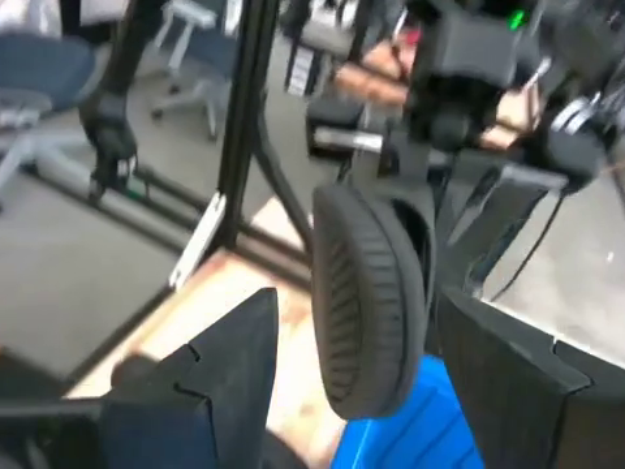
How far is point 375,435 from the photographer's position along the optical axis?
1.529ft

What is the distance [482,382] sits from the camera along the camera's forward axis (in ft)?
0.272

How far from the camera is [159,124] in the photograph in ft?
8.365

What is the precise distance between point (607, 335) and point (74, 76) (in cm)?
270.8

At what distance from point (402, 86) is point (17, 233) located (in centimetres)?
163.5

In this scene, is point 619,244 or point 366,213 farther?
point 619,244

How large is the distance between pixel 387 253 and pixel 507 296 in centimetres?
223.0

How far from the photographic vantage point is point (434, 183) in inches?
10.24

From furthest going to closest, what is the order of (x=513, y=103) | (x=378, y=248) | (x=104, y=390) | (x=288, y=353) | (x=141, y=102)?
1. (x=141, y=102)
2. (x=513, y=103)
3. (x=288, y=353)
4. (x=104, y=390)
5. (x=378, y=248)

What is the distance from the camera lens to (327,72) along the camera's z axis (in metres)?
1.605

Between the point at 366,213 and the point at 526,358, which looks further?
the point at 366,213

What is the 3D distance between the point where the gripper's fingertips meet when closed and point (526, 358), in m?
0.046

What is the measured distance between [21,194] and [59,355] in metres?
0.888

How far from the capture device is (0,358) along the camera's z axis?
1340 millimetres

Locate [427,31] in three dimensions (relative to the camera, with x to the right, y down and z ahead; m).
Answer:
(0.071, -0.124, 0.257)

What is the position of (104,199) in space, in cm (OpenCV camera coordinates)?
(-97.3, -16.2, 201.7)

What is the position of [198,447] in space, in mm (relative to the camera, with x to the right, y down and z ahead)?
(-14, 26, 53)

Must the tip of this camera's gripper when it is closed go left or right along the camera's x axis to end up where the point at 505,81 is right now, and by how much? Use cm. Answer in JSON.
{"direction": "right", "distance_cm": 8.9}

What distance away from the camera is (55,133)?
2.123 m

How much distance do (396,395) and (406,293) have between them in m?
0.038

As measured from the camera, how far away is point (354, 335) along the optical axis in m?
0.152

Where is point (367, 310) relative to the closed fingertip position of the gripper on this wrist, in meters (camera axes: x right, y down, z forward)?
(0.004, 0.008, 0.034)

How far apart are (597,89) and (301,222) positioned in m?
0.398

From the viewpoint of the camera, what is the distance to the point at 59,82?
1.626 meters

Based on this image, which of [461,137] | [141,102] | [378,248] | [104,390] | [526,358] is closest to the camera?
[526,358]

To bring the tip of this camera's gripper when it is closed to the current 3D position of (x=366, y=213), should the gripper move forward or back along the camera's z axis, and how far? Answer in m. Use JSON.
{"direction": "forward", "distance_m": 0.047}

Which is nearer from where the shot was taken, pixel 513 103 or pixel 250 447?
pixel 250 447
